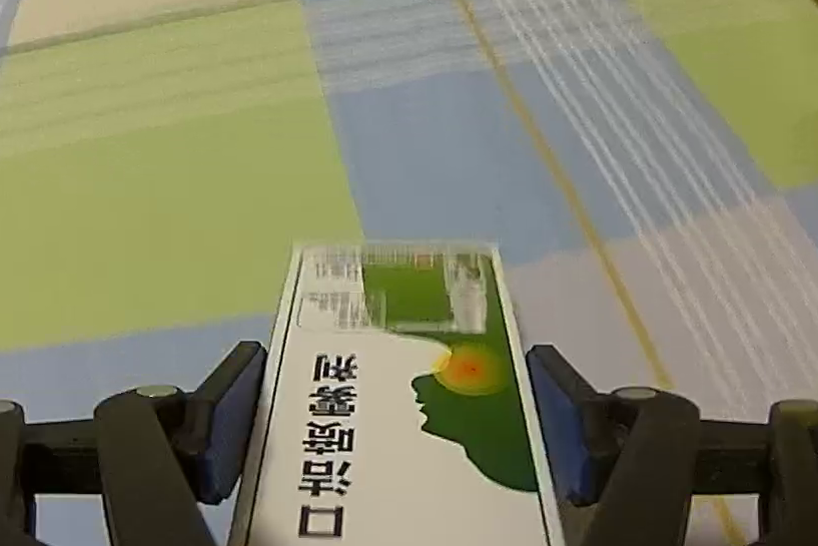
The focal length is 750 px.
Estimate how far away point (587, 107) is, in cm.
27.9
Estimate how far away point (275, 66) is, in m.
0.302
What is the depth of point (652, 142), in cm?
26.5
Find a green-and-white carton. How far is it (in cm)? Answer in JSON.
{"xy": [393, 433], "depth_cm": 11.8}
